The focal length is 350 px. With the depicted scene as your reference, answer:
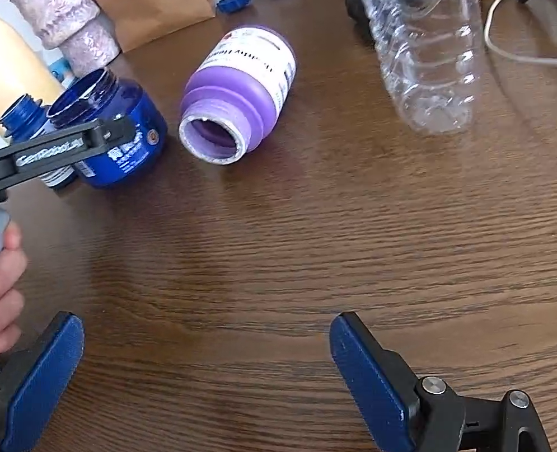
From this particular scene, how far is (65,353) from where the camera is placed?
85 mm

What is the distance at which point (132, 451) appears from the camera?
12.8cm

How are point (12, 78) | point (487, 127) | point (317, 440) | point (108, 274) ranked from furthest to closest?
point (12, 78) → point (108, 274) → point (487, 127) → point (317, 440)

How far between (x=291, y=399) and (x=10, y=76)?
53.8cm

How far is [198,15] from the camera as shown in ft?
1.541

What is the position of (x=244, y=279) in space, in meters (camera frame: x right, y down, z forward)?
(-0.016, 0.027, 0.171)

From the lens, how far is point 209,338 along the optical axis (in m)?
0.157

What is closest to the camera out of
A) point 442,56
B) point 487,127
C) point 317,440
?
point 317,440

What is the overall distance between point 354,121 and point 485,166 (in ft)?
0.298

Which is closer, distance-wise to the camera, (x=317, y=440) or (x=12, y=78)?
(x=317, y=440)

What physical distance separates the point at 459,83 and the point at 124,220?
0.233m

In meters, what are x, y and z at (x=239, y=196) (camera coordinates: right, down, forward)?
(-0.023, -0.018, 0.208)

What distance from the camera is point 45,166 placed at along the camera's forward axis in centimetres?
13.3

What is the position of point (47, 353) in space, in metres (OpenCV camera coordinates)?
(-0.061, 0.036, 0.074)

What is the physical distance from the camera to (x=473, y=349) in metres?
0.117

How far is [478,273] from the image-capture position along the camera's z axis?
0.134 meters

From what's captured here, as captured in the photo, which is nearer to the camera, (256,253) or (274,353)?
(274,353)

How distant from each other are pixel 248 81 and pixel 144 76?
0.290 m

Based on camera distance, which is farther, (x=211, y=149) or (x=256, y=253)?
(x=211, y=149)

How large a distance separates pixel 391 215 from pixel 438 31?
0.306ft

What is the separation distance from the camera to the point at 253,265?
0.574ft

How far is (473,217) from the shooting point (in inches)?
5.90
